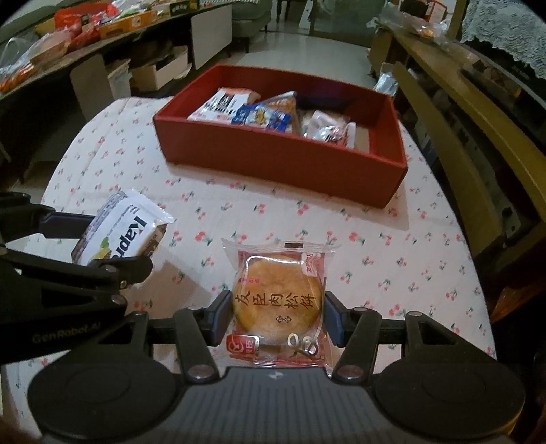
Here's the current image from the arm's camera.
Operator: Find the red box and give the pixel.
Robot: (x=283, y=157)
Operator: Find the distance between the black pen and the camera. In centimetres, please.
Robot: I can't find the black pen in this picture.
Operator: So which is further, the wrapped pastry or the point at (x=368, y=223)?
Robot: the point at (x=368, y=223)
